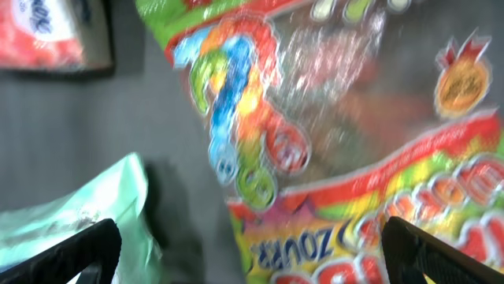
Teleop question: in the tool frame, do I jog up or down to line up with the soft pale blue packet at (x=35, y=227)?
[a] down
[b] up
[a]
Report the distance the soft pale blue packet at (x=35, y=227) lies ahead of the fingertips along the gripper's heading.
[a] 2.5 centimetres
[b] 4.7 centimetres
[a]
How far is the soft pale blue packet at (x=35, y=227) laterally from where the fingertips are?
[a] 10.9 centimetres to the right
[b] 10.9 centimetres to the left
[b]
